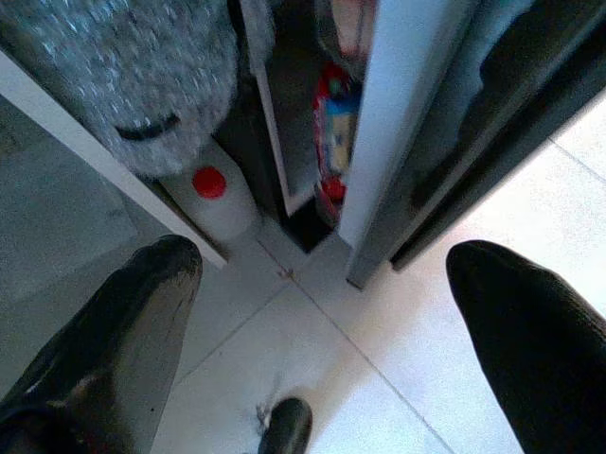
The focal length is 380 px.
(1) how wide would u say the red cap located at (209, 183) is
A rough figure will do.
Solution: 0.05 meters
